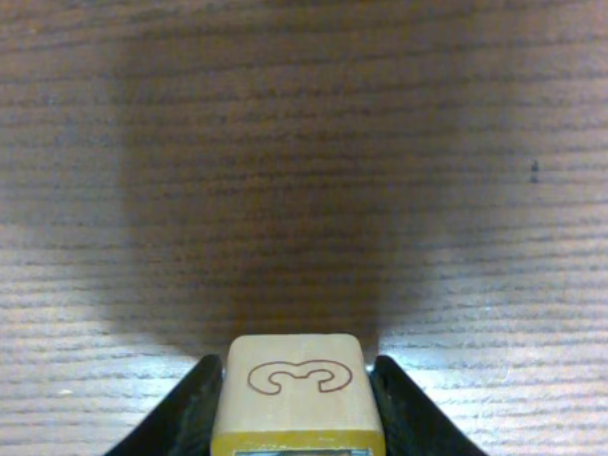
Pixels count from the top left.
What's the depth of pixel (206,416) in this frame? Roughly is fine.
Answer:
8 cm
What's the range from the camera to pixel (231,145)? Roughly is fine.
Answer:
9 cm
At what distance from the camera does pixel (169,236) appear? Roughly is fine.
Answer:
9 cm
How far does pixel (520,48) sit from pixel (169,236)? Roughly is fine.
Answer:
8 cm
